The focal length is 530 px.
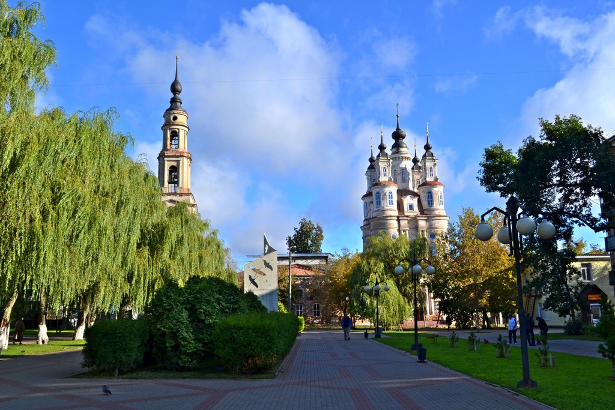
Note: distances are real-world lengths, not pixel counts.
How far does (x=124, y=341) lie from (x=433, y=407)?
8.51 m

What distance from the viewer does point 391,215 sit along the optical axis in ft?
255

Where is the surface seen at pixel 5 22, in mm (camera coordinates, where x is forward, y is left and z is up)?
(15492, 8770, 5306)

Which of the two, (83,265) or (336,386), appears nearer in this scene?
(336,386)

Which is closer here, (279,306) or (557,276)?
(557,276)

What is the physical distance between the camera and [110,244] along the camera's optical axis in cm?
1967

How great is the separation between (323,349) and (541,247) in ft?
50.6

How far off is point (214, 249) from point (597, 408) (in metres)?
29.3

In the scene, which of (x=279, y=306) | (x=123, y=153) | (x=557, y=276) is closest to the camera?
(x=123, y=153)

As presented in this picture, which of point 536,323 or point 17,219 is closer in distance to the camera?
point 17,219

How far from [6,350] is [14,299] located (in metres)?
6.10

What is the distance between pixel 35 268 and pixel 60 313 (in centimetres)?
3791

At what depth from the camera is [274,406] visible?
984 cm

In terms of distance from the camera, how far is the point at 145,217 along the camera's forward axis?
952 inches

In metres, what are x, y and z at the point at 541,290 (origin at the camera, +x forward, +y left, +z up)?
(33.69, -14.78, -5.39)

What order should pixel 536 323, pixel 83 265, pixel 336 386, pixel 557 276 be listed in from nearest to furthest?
pixel 336 386 → pixel 83 265 → pixel 557 276 → pixel 536 323

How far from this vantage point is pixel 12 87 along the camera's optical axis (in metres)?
14.9

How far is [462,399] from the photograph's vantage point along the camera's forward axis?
399 inches

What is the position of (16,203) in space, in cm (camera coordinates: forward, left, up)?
(1452, 793, 5)

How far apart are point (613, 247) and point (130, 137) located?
29.6 m

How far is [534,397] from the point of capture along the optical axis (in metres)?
9.91

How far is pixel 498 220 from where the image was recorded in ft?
152

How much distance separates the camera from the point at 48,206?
15.7 meters
